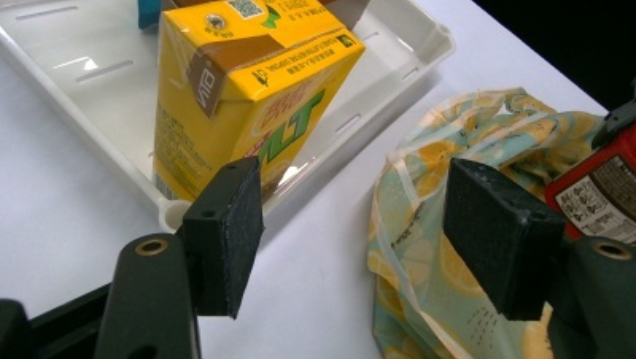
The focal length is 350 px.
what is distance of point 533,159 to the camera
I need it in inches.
13 inches
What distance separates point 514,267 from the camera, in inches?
3 inches
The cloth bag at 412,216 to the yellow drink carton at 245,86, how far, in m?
0.13 meters
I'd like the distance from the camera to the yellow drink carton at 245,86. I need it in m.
0.10 meters
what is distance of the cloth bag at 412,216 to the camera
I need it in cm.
20 centimeters
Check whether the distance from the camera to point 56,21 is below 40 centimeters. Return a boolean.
True
